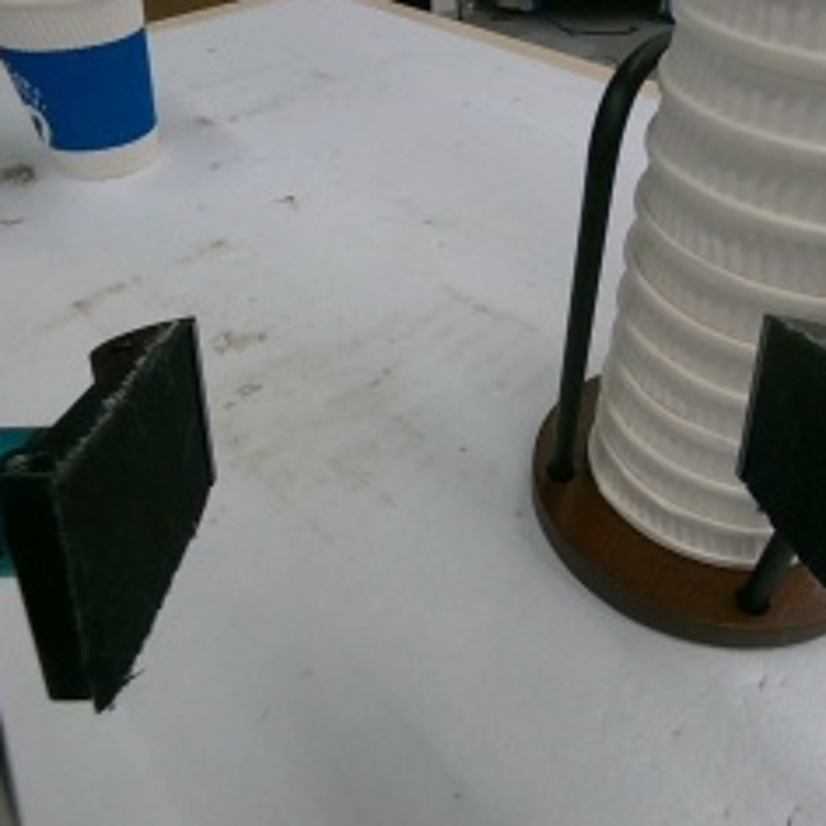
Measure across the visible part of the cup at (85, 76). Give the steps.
Physical span ~ 6.4 cm
Opposite edges: (17, 85), (149, 68)
Apparent span = sqrt((149 - 17)**2 + (85 - 68)**2) = 133 px
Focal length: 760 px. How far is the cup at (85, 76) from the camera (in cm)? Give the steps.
Distance from the camera = focal length * physical span / apparent span = 760 * 6.4 / 133 = 36.6 cm
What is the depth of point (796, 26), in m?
0.125
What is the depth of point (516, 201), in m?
0.382
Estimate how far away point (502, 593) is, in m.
0.214
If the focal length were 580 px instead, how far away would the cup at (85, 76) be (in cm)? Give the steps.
Distance from the camera = focal length * physical span / apparent span = 580 * 6.4 / 133 = 27.9 cm
